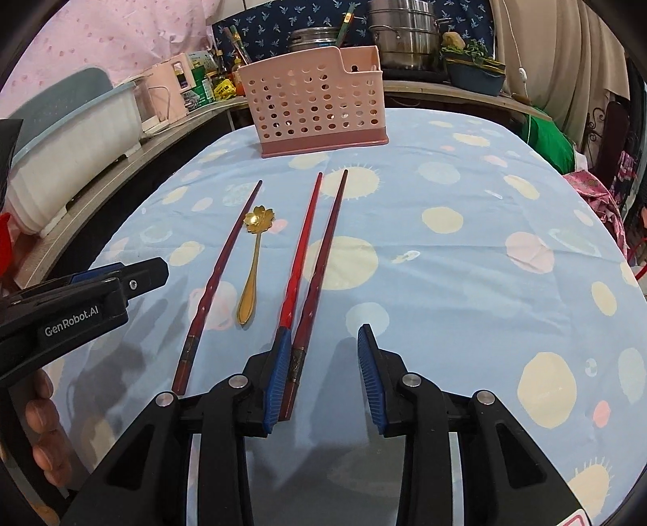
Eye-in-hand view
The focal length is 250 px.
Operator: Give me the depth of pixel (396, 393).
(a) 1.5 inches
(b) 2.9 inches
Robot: b
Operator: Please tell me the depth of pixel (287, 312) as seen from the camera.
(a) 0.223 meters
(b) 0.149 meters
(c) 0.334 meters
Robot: b
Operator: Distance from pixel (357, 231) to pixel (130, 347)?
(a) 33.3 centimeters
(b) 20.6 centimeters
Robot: b
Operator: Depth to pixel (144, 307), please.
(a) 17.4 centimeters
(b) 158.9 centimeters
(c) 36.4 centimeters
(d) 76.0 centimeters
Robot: a
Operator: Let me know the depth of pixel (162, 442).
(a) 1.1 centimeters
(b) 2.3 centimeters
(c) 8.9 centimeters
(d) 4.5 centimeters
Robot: d
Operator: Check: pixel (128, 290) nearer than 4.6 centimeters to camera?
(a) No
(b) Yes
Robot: a
